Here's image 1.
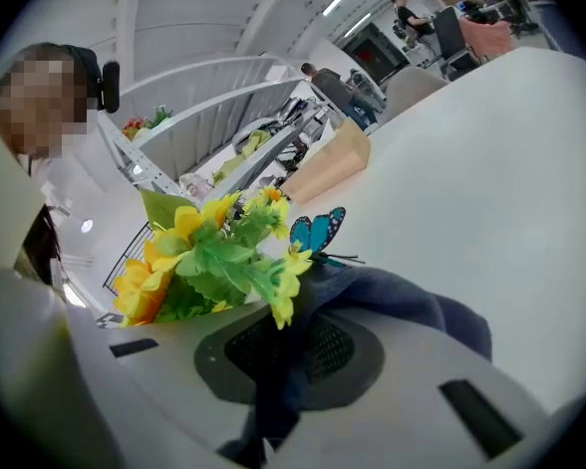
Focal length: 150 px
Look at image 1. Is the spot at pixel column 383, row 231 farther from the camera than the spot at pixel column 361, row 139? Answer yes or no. no
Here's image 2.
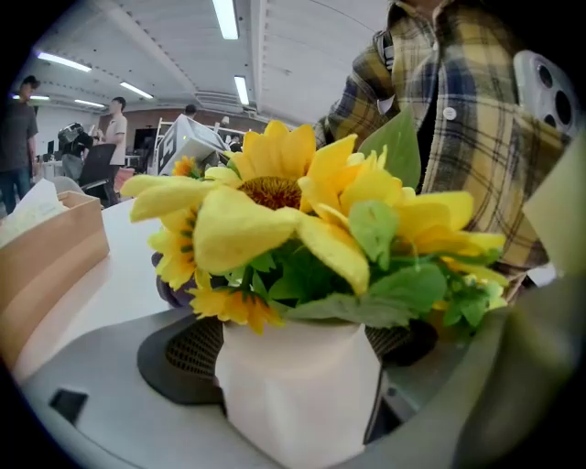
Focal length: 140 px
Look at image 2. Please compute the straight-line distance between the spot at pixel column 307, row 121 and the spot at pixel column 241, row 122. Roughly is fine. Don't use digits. two hundred one centimetres
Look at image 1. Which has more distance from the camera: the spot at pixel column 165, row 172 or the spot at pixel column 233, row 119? the spot at pixel column 233, row 119
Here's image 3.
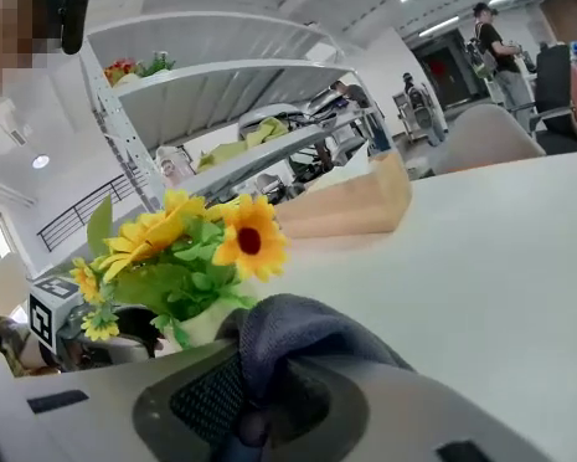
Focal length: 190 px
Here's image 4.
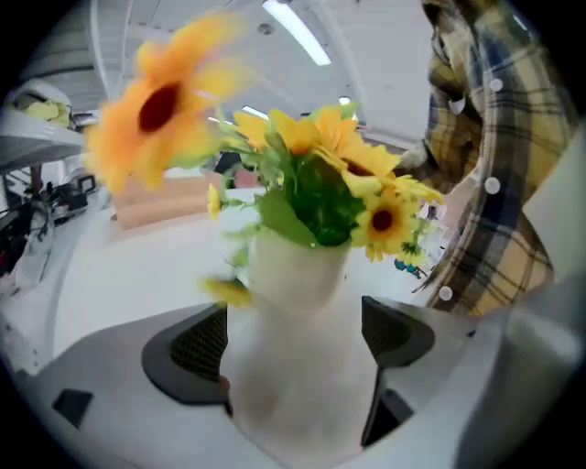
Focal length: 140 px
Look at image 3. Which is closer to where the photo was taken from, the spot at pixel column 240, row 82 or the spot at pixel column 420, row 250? the spot at pixel column 420, row 250
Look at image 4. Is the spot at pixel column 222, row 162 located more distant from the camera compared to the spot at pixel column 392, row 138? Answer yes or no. no
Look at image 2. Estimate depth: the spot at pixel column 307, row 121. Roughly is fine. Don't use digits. three hundred fifty-eight centimetres
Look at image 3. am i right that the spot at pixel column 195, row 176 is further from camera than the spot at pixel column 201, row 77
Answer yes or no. no
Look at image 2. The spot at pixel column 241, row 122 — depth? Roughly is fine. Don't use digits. three hundred forty-four centimetres
